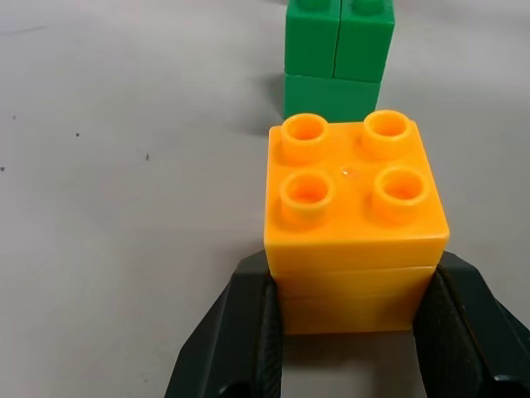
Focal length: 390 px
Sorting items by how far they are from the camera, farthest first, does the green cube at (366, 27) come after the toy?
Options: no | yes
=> no
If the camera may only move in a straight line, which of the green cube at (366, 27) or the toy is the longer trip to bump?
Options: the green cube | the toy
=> the green cube
